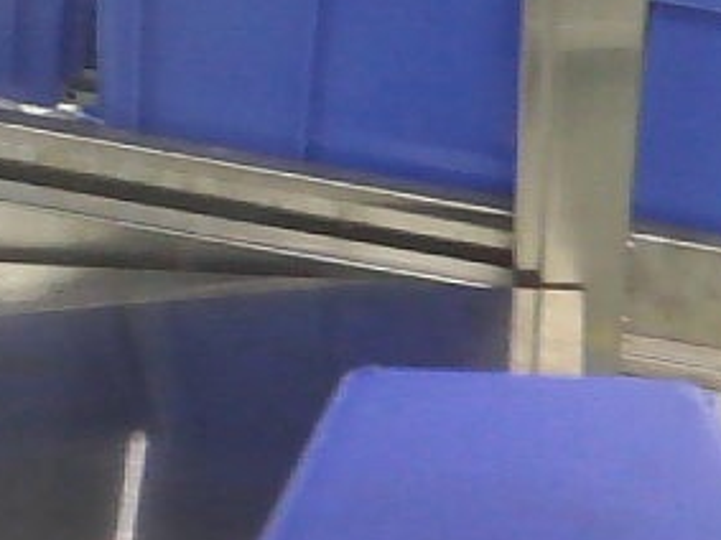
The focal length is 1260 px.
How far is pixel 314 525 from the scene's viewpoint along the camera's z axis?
9.1 centimetres

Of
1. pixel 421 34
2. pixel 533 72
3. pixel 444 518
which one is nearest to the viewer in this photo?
pixel 444 518

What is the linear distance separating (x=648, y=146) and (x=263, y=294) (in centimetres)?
23.7

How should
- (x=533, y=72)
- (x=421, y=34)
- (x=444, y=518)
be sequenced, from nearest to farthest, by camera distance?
(x=444, y=518) < (x=533, y=72) < (x=421, y=34)

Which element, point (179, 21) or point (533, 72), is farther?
point (179, 21)

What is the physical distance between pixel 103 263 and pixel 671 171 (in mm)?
335

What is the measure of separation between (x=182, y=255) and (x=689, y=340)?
0.306 m

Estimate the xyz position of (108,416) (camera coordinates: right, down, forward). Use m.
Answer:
(-0.115, 0.067, 0.594)

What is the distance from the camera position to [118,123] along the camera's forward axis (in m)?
0.789

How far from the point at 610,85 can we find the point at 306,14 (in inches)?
7.38

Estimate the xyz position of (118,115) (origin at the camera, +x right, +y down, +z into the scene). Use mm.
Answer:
(-144, -93, 788)

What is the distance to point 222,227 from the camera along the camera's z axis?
75.3 centimetres

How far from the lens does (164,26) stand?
29.91 inches

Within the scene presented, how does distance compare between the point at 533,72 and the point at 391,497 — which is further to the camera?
the point at 533,72

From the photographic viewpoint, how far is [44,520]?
0.522 metres

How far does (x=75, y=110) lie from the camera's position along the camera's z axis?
835mm

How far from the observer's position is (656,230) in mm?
734

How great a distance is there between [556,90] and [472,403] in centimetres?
57.4

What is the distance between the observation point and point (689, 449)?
10.1cm

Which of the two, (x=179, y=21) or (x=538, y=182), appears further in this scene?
(x=179, y=21)

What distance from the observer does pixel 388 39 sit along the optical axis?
73.8cm

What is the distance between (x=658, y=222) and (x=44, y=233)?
358 millimetres

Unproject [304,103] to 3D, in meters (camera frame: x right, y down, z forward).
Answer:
(-0.033, -0.100, 0.765)
